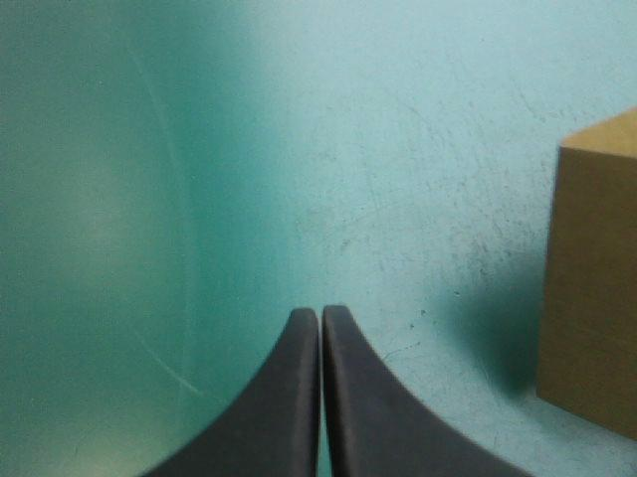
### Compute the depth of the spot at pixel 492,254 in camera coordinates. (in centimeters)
The estimated depth of the spot at pixel 492,254 from the camera is 39.0cm.

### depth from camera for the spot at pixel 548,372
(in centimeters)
From the viewpoint of this photo, the spot at pixel 548,372 is 31.2cm away.

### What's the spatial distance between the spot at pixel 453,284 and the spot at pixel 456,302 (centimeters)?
The distance of the spot at pixel 453,284 from the spot at pixel 456,302 is about 1.4cm.

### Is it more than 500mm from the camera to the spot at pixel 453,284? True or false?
False

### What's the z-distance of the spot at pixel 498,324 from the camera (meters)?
The z-distance from the camera to the spot at pixel 498,324 is 0.366m.

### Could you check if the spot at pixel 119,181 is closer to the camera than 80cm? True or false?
True

